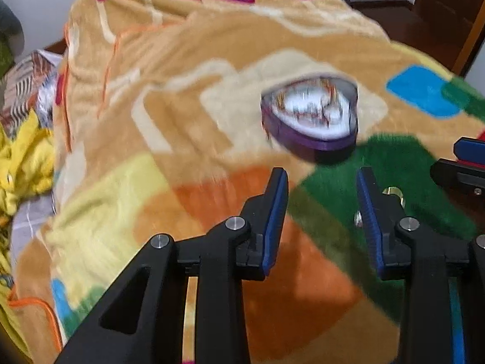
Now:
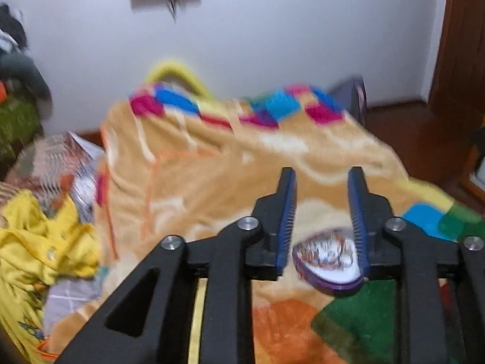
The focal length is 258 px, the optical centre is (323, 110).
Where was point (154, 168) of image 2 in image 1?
[114, 48]
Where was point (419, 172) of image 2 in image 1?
hidden
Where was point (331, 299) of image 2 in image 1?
[313, 168]
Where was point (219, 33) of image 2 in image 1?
out of view
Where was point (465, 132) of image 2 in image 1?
[452, 39]
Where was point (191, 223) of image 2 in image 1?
[142, 85]
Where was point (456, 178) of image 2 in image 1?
hidden
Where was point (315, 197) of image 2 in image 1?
[294, 48]
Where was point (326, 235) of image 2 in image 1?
[309, 82]
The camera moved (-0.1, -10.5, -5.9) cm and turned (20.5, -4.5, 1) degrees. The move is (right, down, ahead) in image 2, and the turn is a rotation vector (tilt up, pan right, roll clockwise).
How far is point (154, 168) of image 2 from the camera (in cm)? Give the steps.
In image 1: (114, 48)
Lens distortion: too large to triangulate
Depth ≈ 48.3 cm
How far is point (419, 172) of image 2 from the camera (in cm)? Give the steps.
In image 1: hidden, so can't triangulate
Depth ≈ 145.1 cm
